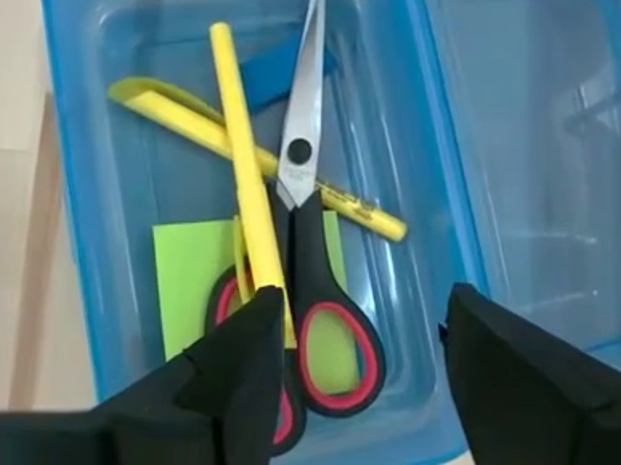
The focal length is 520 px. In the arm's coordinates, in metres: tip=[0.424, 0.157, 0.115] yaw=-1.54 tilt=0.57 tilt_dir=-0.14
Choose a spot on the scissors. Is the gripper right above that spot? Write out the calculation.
Scissors: pixel (318, 297)
Spot straight below the gripper: (315, 318)
Error right in the image ≈ 0.001 m
Error up in the image ≈ 0.008 m
Image right, in the arm's axes = (cos(yaw), sin(yaw)) = (cos(-1.54), sin(-1.54)) = (0.031, -1.000)
Image up, in the arm's axes = (-sin(yaw), cos(yaw)) = (1.000, 0.031)
Move = error right * image right + error up * image up = 0.001 * (0.031, -1.000) + 0.008 * (1.000, 0.031) = (0.008, -0.001) m
New position = tip + move = (0.424, 0.157) + (0.008, -0.001) = (0.432, 0.156) m
Length of the move = sqrt(0.008^2 + (-0.001)^2) = 0.008 m
Lined up (within 0.02 m)? 0.008 < 0.02, so yes
